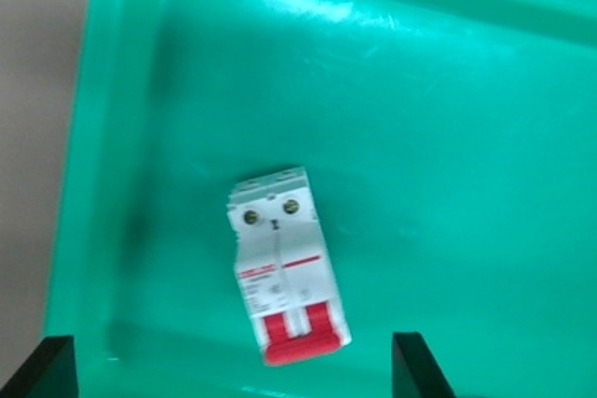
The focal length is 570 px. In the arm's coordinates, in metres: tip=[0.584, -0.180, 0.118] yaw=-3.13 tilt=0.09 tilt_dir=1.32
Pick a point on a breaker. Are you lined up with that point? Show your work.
Breaker: pixel (286, 268)
Going straight down, the gripper lands at: (246, 256)
Offset right in the image ≈ 0.016 m
Offset up in the image ≈ -0.003 m
Image right, in the arm's axes = (cos(yaw), sin(yaw)) = (cos(-3.13), sin(-3.13)) = (-1.000, -0.012)
Image up, in the arm's axes = (-sin(yaw), cos(yaw)) = (0.012, -1.000)
Move = offset right · image right + offset up · image up = 0.016 · (-1.000, -0.012) + (-0.003) · (0.012, -1.000) = (-0.016, 0.003) m
Target = tip + move = (0.584, -0.180) + (-0.016, 0.003) = (0.568, -0.177) m
Length of the move = √((-0.016)² + 0.003²) = 0.016 m
Lined up (within 0.02 m)? 0.016 < 0.02, so yes
